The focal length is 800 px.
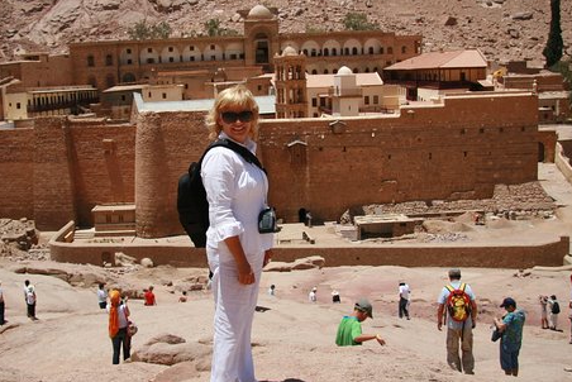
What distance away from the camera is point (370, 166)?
24913 millimetres

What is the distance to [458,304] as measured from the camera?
823 cm

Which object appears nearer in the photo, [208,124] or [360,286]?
[208,124]

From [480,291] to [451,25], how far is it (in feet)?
140

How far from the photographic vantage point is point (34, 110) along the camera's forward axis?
3520 cm

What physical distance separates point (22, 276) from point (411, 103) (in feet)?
58.4

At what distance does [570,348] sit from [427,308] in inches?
142

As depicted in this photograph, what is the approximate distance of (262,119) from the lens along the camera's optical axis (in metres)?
27.4

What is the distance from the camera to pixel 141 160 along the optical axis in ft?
77.4

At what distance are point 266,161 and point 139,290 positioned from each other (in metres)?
8.13

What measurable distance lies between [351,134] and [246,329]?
19.5 metres

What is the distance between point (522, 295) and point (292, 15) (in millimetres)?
44799

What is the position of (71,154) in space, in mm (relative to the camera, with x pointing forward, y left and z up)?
(24579, 6711, 1124)

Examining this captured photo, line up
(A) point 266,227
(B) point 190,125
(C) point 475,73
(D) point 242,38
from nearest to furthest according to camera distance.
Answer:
(A) point 266,227 < (B) point 190,125 < (C) point 475,73 < (D) point 242,38

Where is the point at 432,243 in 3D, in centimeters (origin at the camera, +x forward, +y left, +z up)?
(2130, -383, -137)

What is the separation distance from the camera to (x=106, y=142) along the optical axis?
24771 mm

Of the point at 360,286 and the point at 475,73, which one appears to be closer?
the point at 360,286

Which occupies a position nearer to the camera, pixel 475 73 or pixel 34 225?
pixel 34 225

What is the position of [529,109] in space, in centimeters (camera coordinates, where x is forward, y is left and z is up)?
(2528, -758, 255)

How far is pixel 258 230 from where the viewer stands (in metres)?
5.49

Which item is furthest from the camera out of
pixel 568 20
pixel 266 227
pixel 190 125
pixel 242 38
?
pixel 568 20

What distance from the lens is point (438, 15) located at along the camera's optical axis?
5944cm

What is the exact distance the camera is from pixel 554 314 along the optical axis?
15204 millimetres
